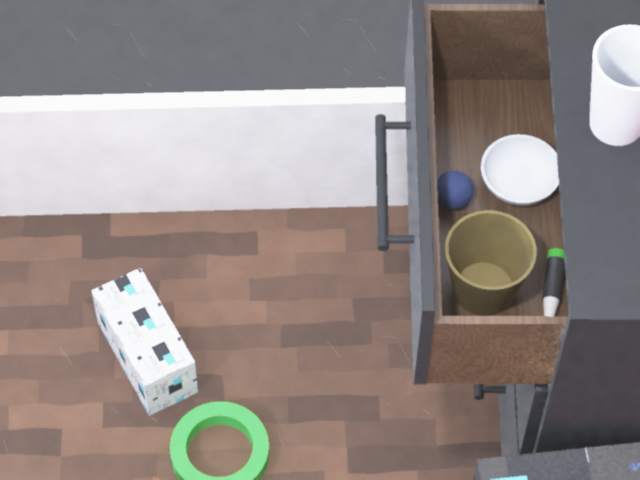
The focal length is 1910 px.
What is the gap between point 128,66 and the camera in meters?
3.173

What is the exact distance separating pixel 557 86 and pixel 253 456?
589 mm

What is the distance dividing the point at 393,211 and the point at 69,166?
39.9cm

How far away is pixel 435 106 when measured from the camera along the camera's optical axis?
1997 mm

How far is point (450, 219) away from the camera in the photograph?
6.322 feet

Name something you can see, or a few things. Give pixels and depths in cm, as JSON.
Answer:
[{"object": "box", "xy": [145, 341], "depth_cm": 214.7}, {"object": "marker", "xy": [553, 281], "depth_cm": 187.1}]

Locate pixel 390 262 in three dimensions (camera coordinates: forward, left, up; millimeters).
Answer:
(2294, -85, -27)

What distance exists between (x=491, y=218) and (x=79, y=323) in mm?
615

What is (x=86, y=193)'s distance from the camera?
228.5 centimetres

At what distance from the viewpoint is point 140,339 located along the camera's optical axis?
2.149 m

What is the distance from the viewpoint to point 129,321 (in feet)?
7.087

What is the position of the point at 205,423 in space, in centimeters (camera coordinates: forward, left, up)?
(217.2, 13.1, -20.9)

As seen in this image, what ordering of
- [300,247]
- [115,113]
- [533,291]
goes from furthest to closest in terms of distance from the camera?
[300,247] > [115,113] > [533,291]

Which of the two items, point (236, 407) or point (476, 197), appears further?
point (236, 407)

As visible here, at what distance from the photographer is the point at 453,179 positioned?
190.4 centimetres

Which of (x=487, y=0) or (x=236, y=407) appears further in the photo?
(x=487, y=0)

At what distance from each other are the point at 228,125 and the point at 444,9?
14.21 inches

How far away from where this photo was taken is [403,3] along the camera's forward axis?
3.244m
